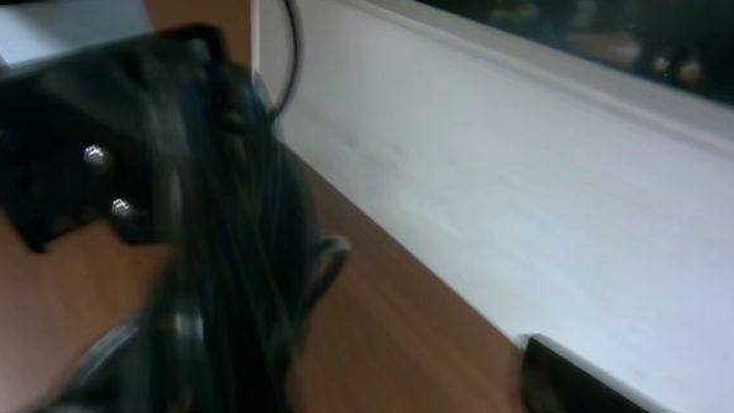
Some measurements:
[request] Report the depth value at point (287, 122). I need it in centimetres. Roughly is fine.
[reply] Approx. 100 centimetres
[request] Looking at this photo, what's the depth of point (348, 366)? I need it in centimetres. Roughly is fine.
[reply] Approx. 56 centimetres
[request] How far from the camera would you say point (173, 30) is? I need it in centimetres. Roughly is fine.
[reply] Approx. 17 centimetres
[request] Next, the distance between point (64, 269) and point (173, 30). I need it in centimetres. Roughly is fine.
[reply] Approx. 61 centimetres
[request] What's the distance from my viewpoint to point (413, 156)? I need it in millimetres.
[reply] Approx. 695 millimetres
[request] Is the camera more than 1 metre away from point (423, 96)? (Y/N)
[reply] N
